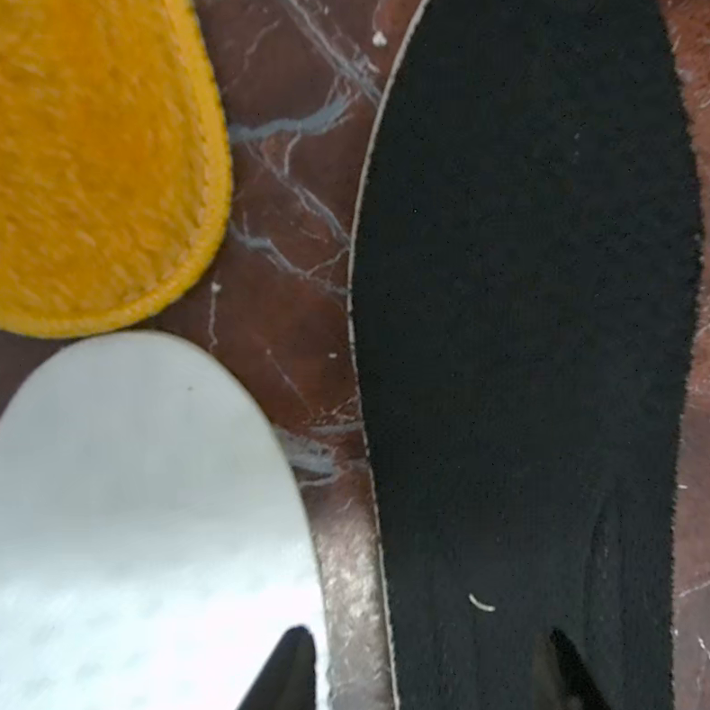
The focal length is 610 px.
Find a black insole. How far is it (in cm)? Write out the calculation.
Location: (529, 212)
Endpoints: (360, 378), (684, 394)
Apparent span = √((684 - 360)² + (394 - 378)²) = 324 px
True span ≈ 7.4 cm
Distance = focal length × true span / apparent span = 610 × 7.4 / 324 = 13.9 cm
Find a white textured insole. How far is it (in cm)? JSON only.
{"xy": [133, 561], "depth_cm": 12.0}
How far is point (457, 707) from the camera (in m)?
0.136
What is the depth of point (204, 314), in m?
0.122
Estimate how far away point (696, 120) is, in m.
0.143
